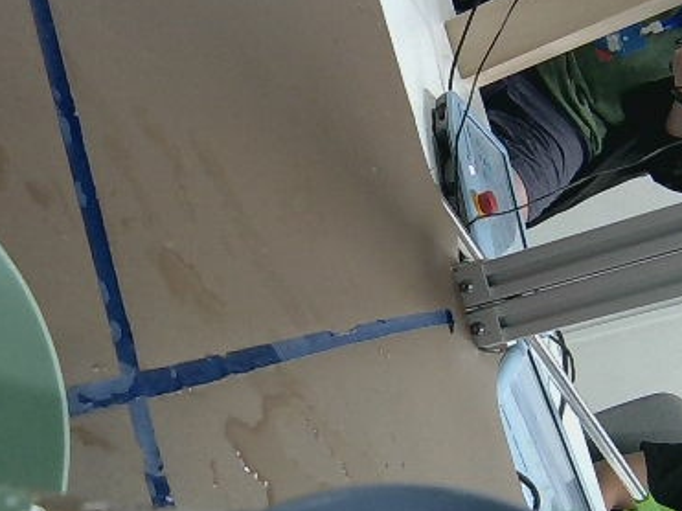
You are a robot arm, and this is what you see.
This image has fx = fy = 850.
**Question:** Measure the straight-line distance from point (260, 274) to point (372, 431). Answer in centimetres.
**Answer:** 11.4 centimetres

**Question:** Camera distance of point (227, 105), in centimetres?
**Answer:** 41.5 centimetres

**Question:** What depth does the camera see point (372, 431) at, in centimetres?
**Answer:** 45.0 centimetres

